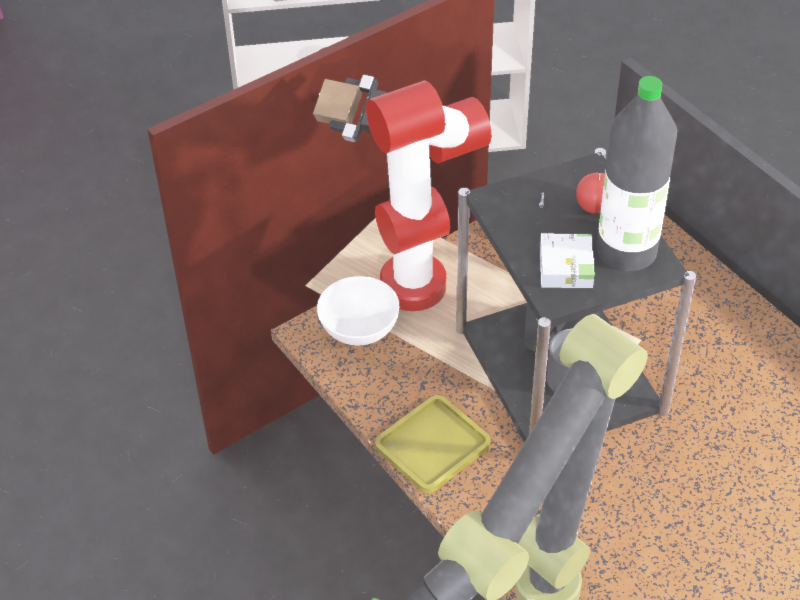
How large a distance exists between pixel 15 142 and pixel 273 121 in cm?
144.3

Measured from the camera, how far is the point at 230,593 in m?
2.965

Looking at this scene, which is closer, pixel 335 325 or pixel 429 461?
pixel 429 461

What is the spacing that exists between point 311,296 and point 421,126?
2.886ft

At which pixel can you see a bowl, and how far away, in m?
(358, 310), 2.496 m

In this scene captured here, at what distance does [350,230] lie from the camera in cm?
299.0

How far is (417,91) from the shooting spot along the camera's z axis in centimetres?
224.1

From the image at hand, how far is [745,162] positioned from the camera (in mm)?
2464

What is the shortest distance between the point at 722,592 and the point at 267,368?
126.2 centimetres

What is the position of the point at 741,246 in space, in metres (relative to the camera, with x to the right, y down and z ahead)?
(0.597, -0.093, 2.581)

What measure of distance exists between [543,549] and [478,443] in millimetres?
317

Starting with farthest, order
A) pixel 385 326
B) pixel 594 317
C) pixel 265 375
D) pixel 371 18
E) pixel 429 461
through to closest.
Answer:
1. pixel 371 18
2. pixel 265 375
3. pixel 385 326
4. pixel 429 461
5. pixel 594 317

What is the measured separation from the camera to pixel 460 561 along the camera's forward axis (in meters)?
1.714

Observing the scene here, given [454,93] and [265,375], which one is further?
[265,375]

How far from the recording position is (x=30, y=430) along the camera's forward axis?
3243 millimetres

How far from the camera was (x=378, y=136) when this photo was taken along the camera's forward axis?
2.269 m

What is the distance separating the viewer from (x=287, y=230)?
2870 mm

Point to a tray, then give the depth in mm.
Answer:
[432,443], 2314 mm

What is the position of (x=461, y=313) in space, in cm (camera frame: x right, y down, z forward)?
(10.1, 2.2, 242.6)
